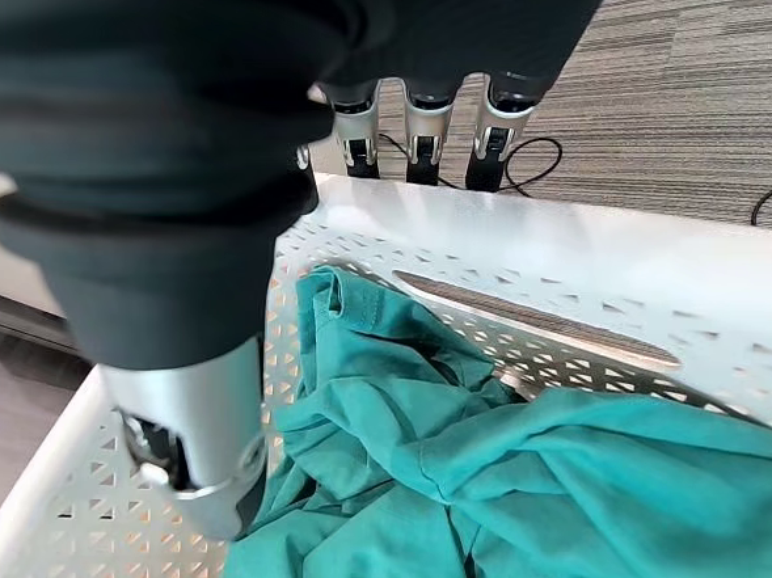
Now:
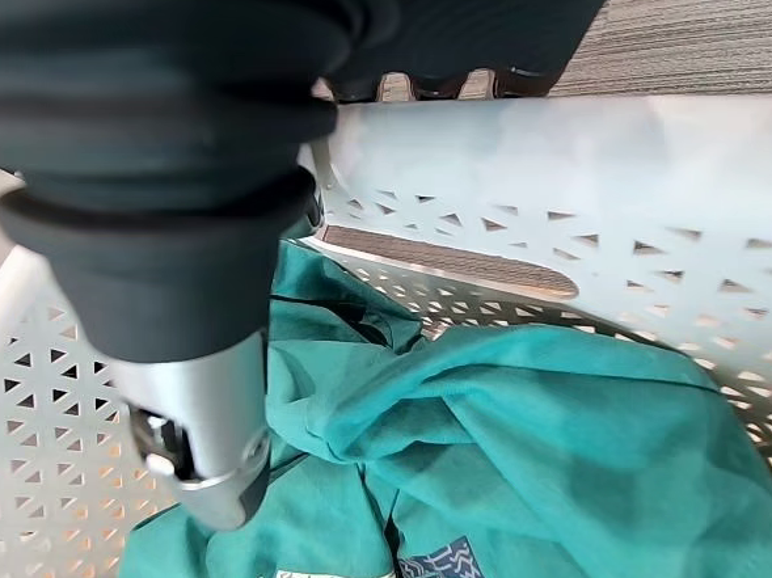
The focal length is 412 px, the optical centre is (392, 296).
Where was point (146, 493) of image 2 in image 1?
hidden
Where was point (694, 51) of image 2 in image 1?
[761, 92]
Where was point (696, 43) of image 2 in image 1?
[764, 84]
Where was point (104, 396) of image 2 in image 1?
hidden
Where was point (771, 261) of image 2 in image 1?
out of view
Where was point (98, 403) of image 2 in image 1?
hidden
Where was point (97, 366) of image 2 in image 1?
hidden
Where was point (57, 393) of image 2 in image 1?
hidden
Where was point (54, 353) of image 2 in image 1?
hidden
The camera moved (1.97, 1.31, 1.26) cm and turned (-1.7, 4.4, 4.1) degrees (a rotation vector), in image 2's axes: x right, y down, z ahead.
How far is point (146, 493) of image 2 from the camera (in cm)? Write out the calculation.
Same point in image 1: hidden, so can't triangulate
Estimated depth ≈ 22.2 cm
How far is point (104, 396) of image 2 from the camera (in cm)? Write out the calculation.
Same point in image 1: hidden, so can't triangulate
Estimated depth ≈ 19.7 cm
